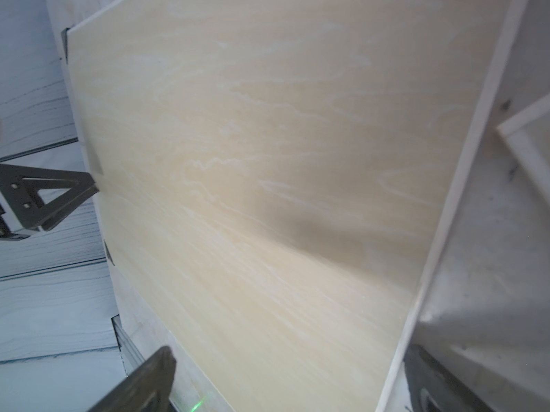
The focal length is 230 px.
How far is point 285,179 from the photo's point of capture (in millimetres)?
117

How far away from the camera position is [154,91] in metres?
0.189

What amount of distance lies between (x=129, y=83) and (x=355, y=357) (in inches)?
10.32

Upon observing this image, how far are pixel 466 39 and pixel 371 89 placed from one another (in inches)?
1.08

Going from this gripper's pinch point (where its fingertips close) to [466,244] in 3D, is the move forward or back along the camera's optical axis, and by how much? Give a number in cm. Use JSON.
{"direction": "back", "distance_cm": 2.1}

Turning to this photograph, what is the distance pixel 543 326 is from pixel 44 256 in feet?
2.179

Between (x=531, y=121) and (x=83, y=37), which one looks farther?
(x=83, y=37)

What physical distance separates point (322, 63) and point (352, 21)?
1.6 centimetres

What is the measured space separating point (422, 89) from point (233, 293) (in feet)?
0.515

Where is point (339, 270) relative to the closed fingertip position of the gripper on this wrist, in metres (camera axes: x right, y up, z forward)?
(0.024, 0.026, 0.015)

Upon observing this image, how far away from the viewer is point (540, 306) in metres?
0.061

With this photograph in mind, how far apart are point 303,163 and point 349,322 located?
7.5 centimetres

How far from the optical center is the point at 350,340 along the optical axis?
0.110 meters

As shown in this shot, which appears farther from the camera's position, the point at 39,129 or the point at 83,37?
the point at 39,129

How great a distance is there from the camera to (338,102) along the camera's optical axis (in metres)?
0.092

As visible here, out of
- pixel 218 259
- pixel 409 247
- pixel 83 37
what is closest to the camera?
pixel 409 247

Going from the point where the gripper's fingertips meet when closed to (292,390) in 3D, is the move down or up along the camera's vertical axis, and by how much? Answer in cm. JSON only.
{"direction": "down", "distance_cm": 5.9}

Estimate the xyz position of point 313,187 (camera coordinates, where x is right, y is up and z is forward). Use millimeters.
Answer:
(18, 8, 108)

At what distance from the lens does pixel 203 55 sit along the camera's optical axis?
0.459ft

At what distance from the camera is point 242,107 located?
12.7 centimetres

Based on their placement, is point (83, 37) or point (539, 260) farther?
point (83, 37)

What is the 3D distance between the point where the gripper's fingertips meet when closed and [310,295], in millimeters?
33

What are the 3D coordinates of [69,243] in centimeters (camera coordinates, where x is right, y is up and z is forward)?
(-40.6, -7.1, 48.7)

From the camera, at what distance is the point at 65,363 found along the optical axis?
53.8 cm

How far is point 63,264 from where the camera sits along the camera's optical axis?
492 mm

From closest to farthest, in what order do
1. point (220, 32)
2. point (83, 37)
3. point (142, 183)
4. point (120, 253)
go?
point (220, 32), point (142, 183), point (83, 37), point (120, 253)

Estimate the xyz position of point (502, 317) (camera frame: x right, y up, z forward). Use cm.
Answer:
(7.3, -3.3, 6.7)
